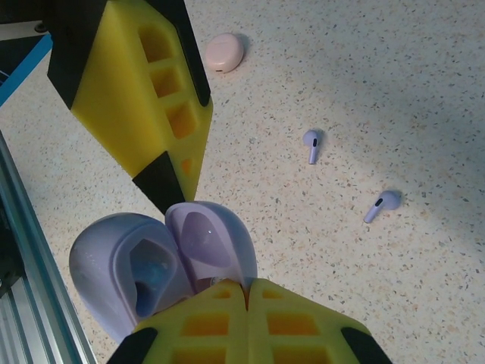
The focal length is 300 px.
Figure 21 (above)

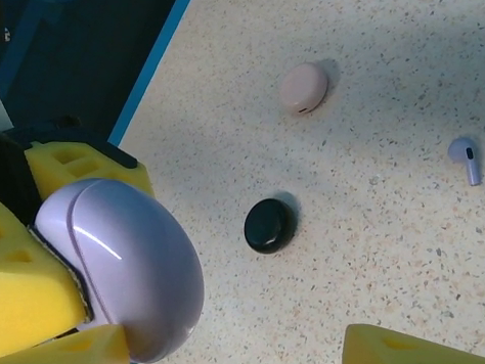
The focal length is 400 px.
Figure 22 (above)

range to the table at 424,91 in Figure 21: 26 cm
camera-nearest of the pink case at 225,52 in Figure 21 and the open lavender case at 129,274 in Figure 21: the open lavender case
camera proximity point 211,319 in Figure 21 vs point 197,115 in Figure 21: point 211,319 in Figure 21
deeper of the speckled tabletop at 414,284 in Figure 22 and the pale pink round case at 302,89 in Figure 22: the pale pink round case
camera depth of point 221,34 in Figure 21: 35 cm
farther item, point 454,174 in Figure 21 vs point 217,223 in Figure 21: point 454,174 in Figure 21
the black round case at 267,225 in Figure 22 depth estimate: 34 cm
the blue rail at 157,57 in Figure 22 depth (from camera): 68 cm
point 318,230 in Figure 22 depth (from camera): 33 cm
